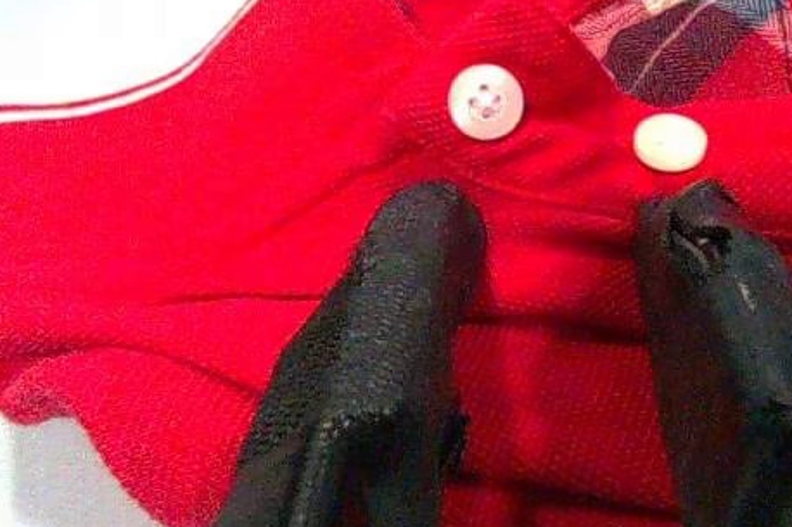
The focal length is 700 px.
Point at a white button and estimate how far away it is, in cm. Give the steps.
Pixel: (483, 97)
Endpoints: (448, 101), (523, 101)
Apparent size = 523 - 448 = 75 px
Actual size: about 1.1 cm
Distance = focal length * actual size / apparent size = 700 * 1.1 / 75 = 10.3 cm
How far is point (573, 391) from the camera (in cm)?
9.4
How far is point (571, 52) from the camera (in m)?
0.109
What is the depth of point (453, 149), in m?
0.108
